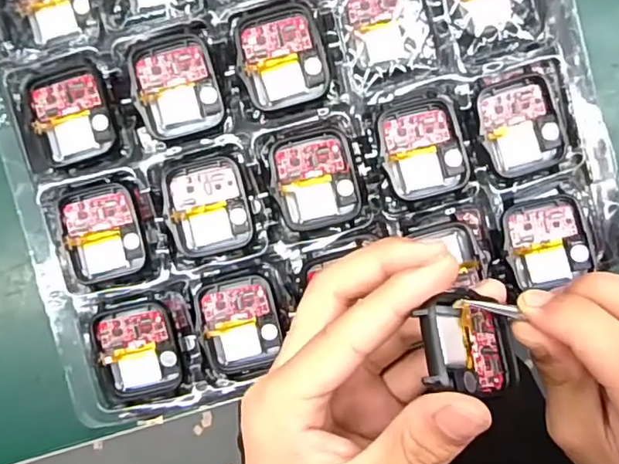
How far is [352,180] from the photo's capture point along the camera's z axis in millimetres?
264

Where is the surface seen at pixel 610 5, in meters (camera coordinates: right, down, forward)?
(0.171, -0.129, 0.323)

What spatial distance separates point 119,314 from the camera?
0.270m

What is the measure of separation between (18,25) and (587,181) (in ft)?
0.905

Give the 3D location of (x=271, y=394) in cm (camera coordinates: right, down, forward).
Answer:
(-1.3, 5.7, 20.1)

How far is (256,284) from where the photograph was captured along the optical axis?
0.271 m

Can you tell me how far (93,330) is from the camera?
26.8 centimetres

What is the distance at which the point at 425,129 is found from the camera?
0.261 m

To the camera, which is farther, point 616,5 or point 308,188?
point 616,5

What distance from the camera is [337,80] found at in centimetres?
27.2

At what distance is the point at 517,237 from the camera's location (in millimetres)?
257

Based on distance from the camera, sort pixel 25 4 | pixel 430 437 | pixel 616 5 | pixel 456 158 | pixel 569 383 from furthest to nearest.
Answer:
pixel 616 5 > pixel 25 4 > pixel 456 158 > pixel 569 383 > pixel 430 437

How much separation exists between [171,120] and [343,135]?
0.080 metres

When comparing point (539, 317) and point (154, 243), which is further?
point (154, 243)

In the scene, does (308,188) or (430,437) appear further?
(308,188)

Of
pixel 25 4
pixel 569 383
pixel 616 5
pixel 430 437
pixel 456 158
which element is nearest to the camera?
pixel 430 437

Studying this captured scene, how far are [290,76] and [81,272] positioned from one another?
0.432 feet

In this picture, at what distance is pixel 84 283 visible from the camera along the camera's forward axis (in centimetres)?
27.4

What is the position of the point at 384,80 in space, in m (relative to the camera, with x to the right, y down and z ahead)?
(0.035, -0.069, 0.267)

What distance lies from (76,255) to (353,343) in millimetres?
149

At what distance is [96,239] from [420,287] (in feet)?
0.524

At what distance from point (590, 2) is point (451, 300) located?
227 millimetres

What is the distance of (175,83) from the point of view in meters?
0.272
